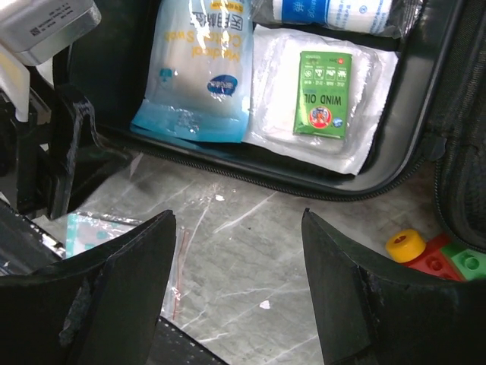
how wide the small green box at pixel (x=321, y=115) is? A rough figure will do.
Answer: About 3 cm.
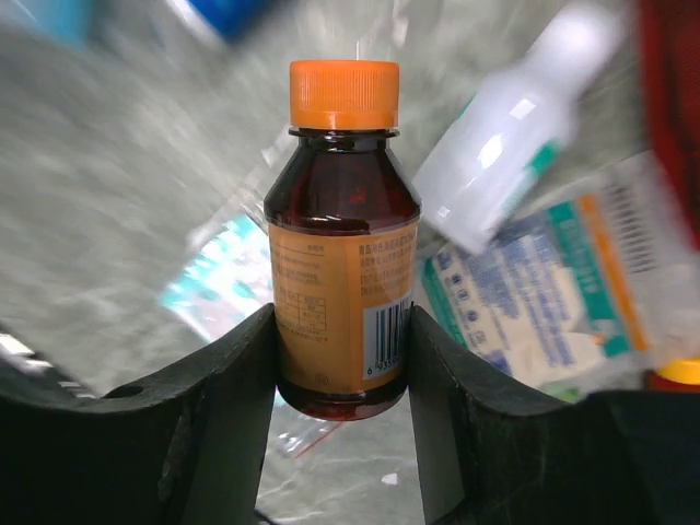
how wide the orange-capped amber bottle at pixel (x=341, y=207) is? A rough figure will do.
Answer: About 4 cm.
